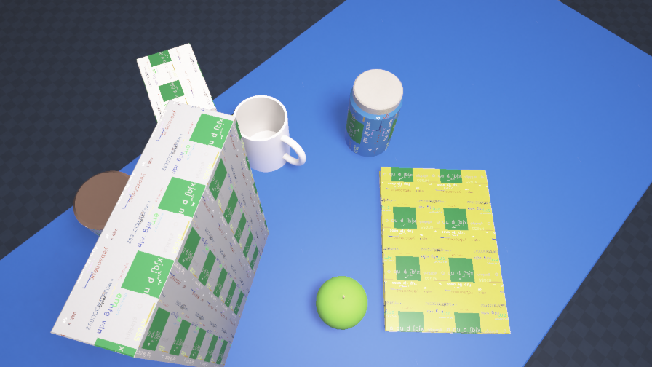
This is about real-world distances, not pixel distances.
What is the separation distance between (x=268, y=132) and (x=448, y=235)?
0.304 meters

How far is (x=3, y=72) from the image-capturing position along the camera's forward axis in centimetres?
156.4

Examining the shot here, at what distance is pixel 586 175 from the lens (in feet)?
2.127

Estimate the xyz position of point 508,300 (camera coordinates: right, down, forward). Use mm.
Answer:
(240, 154, 566)

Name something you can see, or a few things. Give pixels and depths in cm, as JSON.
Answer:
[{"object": "mug", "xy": [265, 124], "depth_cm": 64.5}, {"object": "book", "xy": [439, 253], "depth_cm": 57.6}, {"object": "box", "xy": [175, 247], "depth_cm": 28.9}, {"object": "jar", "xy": [372, 112], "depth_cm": 54.4}]

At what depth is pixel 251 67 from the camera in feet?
5.273

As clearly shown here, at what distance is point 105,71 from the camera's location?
157.9 centimetres

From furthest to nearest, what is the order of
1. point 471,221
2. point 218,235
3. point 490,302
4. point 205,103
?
point 471,221, point 490,302, point 205,103, point 218,235

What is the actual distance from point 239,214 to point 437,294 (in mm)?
289

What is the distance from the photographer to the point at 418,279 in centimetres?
56.0

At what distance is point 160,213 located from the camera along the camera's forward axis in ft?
0.979

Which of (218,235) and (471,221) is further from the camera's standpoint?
(471,221)

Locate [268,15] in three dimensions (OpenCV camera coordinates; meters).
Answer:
(-0.231, -0.671, 1.719)

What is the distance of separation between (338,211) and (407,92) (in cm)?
23.9

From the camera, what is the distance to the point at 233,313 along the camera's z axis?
1.633 ft

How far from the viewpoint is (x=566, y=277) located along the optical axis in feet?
1.906

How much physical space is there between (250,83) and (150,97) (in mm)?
250

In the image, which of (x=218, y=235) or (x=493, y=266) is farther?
(x=493, y=266)
